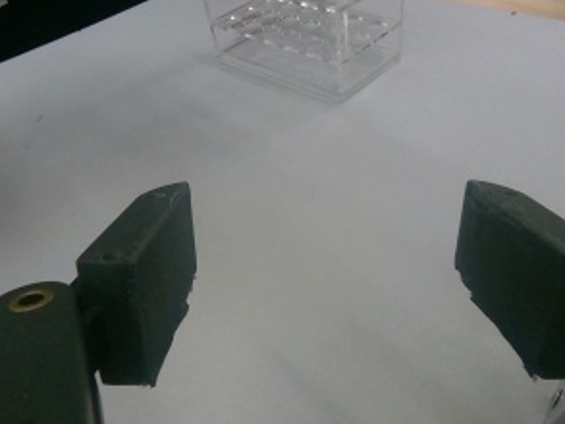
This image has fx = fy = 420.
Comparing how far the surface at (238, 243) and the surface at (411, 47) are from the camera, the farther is the surface at (411, 47).
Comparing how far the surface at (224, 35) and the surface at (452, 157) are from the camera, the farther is the surface at (224, 35).
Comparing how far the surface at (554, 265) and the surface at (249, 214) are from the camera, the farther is the surface at (249, 214).
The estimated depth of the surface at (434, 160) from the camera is 263 mm.
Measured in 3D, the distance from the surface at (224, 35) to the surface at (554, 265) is 419 mm.
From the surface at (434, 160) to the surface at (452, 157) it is 12 mm.
